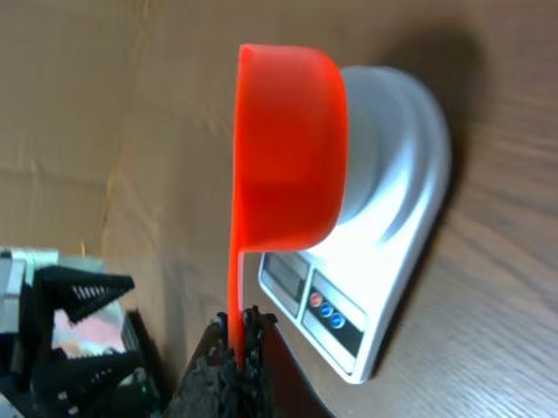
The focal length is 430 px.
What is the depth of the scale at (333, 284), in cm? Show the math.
Actual size ~ 21.7 cm
Edge pixels: (307, 338), (413, 78)
Size in pixels = sqrt((413 - 307)**2 + (338 - 78)**2) = 281 px
Distance from the camera = focal length * actual size / size in pixels = 430 * 21.7 / 281 = 33.2 cm
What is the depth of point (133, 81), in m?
0.985
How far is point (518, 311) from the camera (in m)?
0.231
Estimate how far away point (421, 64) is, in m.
0.301
